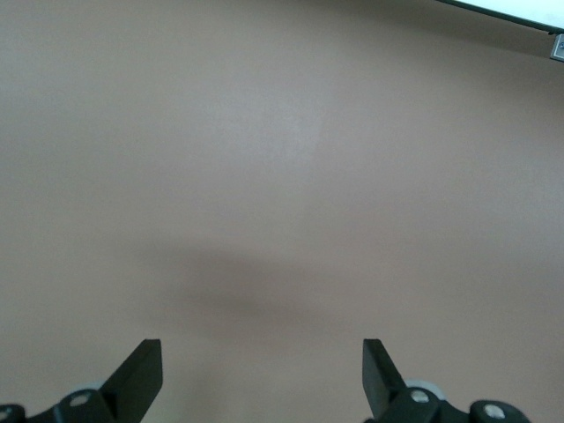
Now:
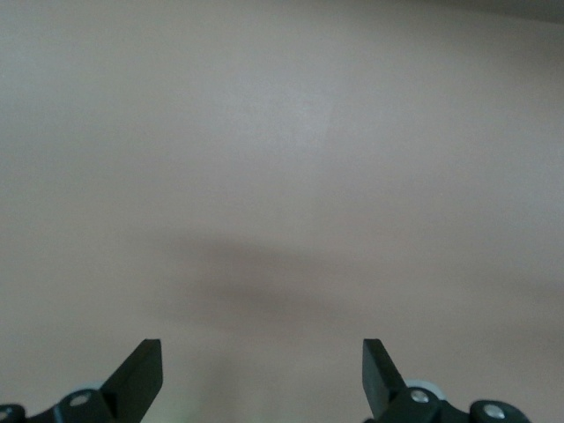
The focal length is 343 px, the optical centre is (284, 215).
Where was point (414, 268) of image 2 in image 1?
[396, 278]
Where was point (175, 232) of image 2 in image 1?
[164, 238]
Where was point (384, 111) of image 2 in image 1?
[371, 127]
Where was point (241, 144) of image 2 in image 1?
[233, 154]
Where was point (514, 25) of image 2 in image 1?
[490, 54]
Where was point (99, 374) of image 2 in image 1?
[79, 383]
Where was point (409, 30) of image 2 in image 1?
[395, 52]
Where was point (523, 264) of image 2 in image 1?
[497, 276]
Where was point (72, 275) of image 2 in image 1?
[55, 280]
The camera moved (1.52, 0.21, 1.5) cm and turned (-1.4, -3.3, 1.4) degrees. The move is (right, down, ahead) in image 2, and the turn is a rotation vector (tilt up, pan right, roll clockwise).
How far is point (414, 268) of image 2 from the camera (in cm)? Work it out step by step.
Match in image 1: (396, 278)
Lens distortion: small
With the camera's turn undone = (396, 278) rotated by (1.4, 3.3, -1.4) degrees = (419, 268)
Parallax in x = 419 − 414 = 5 px, too small to triangulate
Depth ≈ 62.5 cm
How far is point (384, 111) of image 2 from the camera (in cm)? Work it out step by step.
Match in image 1: (371, 127)
Lens distortion: small
With the camera's turn undone = (371, 127) rotated by (1.4, 3.3, -1.4) degrees = (391, 114)
Parallax in x = 391 − 384 = 7 px, too small to triangulate
Depth ≈ 59.1 cm
